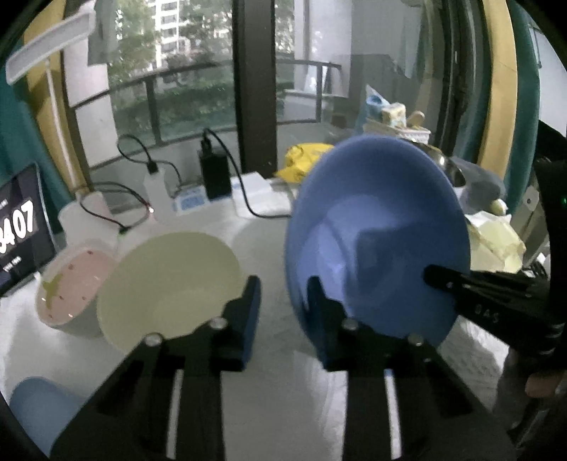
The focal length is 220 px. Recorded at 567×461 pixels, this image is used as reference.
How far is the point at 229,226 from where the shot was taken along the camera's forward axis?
28.4cm

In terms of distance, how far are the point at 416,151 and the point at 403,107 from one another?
236mm

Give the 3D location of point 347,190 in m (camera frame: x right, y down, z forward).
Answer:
(0.056, -0.033, 0.179)

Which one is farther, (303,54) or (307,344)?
(303,54)

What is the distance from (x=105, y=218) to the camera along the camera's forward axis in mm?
231

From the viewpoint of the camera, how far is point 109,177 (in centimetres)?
36.3

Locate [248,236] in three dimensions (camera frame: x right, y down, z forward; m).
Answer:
(-0.041, 0.010, 0.268)

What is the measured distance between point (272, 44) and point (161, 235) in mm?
387

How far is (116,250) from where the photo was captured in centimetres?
24.4

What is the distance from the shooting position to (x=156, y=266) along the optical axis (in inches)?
6.68

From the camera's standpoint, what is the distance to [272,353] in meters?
0.155

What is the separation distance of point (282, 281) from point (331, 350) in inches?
5.86

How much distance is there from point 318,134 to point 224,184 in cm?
33.9

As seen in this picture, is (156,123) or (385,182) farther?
(156,123)

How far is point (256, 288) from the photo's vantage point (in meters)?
0.107

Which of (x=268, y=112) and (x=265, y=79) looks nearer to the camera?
(x=265, y=79)

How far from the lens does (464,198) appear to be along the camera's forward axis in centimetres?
25.6

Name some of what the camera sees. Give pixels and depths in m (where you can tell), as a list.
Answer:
- light blue cup (35,407)
- speckled pink bowl (71,284)
- cream plate (169,284): 0.182 m
- white table cover (269,397): 0.125 m
- tablet clock (17,230)
- blue plate (375,220): 0.189 m
